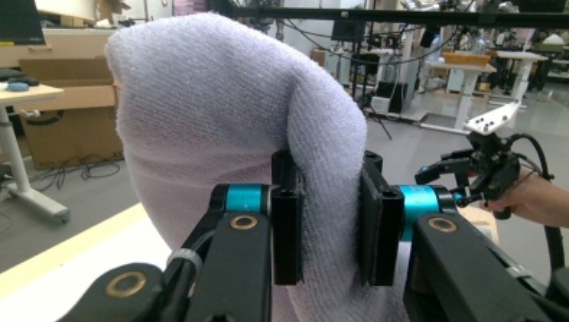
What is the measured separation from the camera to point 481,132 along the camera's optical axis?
0.413m

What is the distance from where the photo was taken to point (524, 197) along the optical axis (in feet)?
1.379

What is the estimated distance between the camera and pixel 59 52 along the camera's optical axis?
2097 mm

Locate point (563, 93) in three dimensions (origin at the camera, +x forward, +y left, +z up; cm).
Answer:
(416.4, -384.6, 93.5)

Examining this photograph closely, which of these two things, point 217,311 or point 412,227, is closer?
point 217,311

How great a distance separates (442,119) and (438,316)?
154.59 inches

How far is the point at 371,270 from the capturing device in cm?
8.2

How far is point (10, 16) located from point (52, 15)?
1.288 metres

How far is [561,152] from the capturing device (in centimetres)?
285.2

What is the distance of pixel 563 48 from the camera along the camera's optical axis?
414.1 cm

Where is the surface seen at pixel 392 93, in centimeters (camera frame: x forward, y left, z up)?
(344.3, -120.0, 75.7)

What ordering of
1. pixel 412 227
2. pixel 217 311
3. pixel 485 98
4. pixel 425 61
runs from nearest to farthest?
pixel 217 311, pixel 412 227, pixel 425 61, pixel 485 98

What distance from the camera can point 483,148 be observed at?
423mm

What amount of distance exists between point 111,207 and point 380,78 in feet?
9.628

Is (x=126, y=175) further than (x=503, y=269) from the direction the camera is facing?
Yes

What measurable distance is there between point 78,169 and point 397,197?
2.402m

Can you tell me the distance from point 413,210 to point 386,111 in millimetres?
3550

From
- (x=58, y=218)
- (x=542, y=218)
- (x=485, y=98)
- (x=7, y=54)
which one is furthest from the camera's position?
(x=485, y=98)

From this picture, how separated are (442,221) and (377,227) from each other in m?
0.015

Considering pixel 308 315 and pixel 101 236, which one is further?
pixel 101 236

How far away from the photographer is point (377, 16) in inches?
40.40

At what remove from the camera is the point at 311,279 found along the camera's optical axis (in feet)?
0.282

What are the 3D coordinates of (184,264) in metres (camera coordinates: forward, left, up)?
(0.064, 0.020, -0.021)
